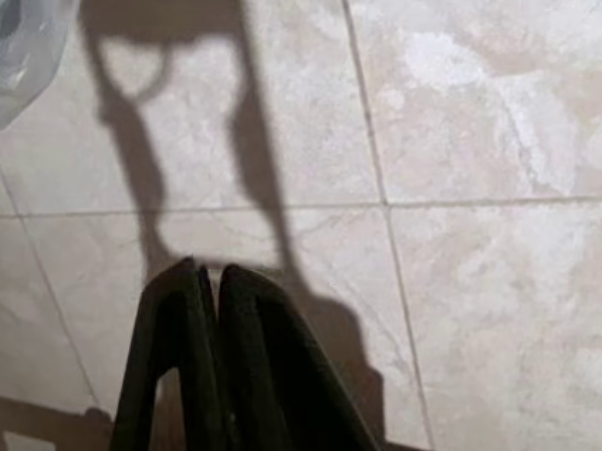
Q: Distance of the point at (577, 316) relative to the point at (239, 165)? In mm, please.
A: Straight line: 229 mm.
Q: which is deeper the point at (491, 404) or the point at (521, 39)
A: The point at (491, 404) is farther.
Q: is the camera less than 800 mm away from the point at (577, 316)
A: Yes
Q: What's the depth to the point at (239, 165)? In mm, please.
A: It's 616 mm away.
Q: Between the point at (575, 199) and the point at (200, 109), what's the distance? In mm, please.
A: That's roughly 234 mm.
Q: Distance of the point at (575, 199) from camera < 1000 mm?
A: Yes
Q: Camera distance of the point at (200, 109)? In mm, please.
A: Its depth is about 607 mm.
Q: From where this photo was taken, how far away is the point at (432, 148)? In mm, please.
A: Roughly 558 mm from the viewpoint.
